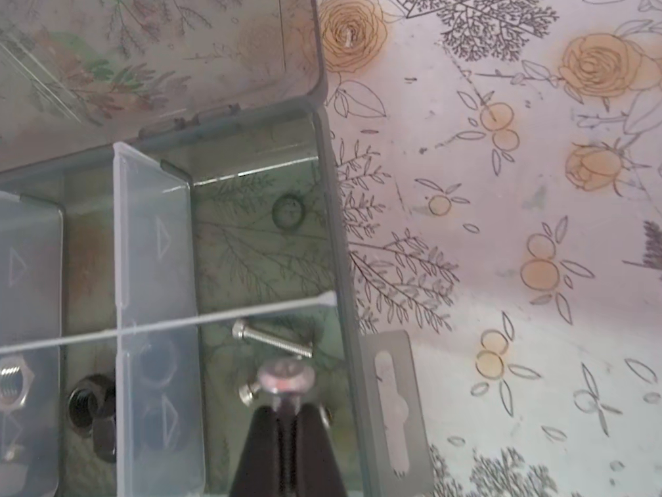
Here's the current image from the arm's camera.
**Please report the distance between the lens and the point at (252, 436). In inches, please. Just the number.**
3.4

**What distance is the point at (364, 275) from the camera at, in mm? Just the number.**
192

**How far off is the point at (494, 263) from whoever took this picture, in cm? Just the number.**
18.3

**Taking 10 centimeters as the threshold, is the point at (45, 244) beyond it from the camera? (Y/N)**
Y

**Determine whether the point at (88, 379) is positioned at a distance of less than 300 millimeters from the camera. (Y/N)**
Y

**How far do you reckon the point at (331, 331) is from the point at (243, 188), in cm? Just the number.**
7.2

